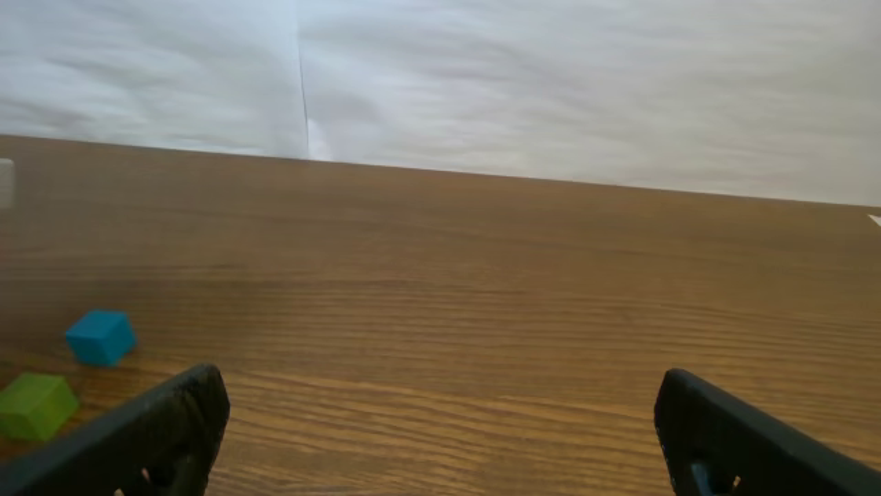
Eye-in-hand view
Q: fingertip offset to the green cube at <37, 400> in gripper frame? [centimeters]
23 centimetres left, 12 centimetres down and 11 centimetres forward, gripper frame.
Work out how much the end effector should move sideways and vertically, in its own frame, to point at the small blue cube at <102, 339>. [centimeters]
The sideways and vertical offset from the gripper's axis to the small blue cube at <102, 339> is 23 centimetres left and 12 centimetres down.
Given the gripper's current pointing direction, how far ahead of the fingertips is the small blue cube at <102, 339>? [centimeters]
16 centimetres or so.
